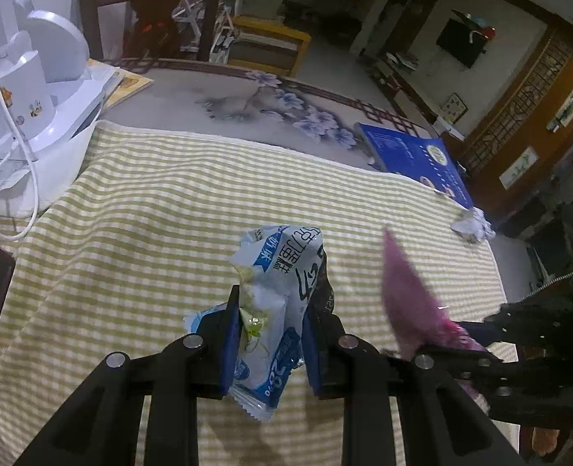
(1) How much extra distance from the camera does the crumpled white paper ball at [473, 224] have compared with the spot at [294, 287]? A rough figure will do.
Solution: The crumpled white paper ball at [473, 224] is farther by 23 cm.
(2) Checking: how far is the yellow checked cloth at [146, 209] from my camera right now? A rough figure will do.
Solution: I'd say 20 cm.
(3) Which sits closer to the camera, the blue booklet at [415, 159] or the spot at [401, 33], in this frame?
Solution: Looks like the blue booklet at [415, 159].
